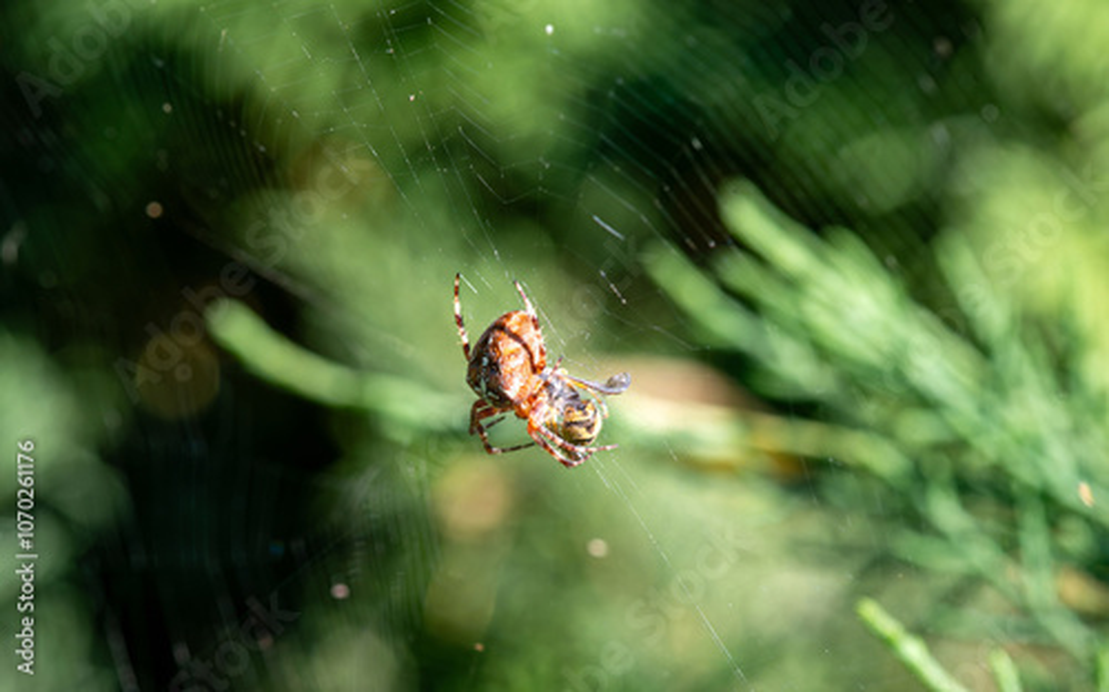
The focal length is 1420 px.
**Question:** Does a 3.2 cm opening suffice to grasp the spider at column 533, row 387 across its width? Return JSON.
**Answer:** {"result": true}

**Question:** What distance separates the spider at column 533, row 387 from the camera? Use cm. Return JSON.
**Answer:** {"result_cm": 17.8}

